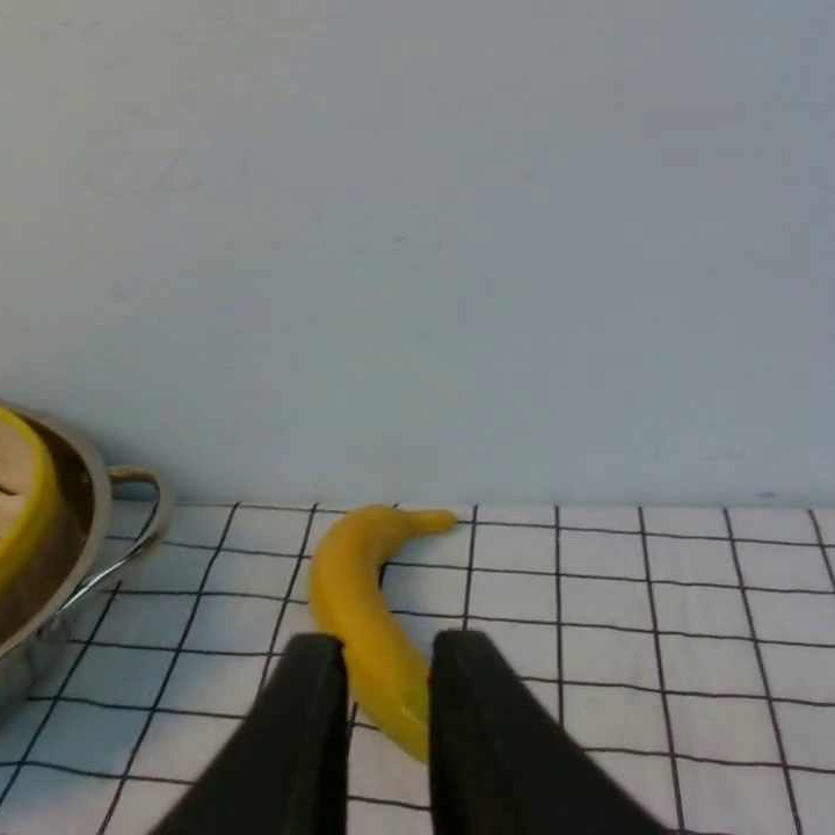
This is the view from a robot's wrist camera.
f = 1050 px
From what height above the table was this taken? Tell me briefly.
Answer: It's 0.373 m up.
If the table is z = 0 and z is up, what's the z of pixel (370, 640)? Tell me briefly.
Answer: It's 0.029 m up.
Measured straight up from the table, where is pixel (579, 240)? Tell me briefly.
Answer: Its height is 0.173 m.
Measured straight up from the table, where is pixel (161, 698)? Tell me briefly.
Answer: Its height is 0.000 m.
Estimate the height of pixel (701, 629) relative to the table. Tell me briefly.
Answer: It's 0.000 m up.
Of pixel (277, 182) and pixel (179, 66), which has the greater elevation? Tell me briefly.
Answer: Pixel (179, 66) is higher.
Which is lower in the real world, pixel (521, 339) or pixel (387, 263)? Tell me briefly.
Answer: It's pixel (521, 339).
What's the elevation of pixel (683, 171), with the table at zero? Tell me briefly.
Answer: Its height is 0.207 m.
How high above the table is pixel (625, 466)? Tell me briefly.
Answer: Its height is 0.030 m.
